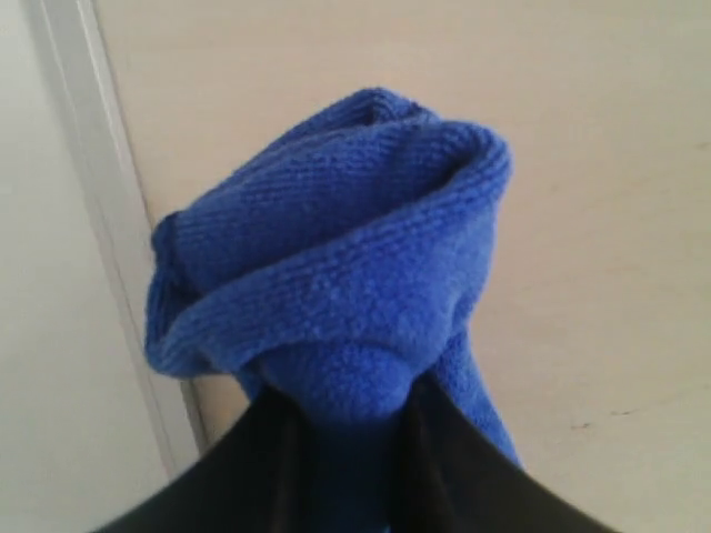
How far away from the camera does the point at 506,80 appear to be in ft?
0.52

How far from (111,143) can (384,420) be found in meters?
0.13

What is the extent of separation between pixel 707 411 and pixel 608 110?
11.3 centimetres

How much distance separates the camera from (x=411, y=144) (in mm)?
93

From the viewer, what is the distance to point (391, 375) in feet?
0.28

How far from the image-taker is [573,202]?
0.556ft

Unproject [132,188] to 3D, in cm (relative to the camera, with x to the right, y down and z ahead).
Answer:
(-6.9, -1.7, 17.1)

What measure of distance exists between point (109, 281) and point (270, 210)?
0.11m

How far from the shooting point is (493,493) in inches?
2.67

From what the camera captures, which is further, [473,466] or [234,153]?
[234,153]

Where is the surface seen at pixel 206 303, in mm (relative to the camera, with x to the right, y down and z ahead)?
(-24, 10, 88)

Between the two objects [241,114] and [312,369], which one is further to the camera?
[241,114]

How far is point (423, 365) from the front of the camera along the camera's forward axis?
0.298 ft

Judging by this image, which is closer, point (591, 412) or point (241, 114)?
point (241, 114)

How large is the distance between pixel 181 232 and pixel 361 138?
34 millimetres

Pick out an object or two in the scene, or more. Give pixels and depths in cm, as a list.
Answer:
- blue cloth (334, 268): 8.1 cm

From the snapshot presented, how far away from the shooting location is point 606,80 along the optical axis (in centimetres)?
15.8

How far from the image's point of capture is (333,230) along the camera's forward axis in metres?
0.09
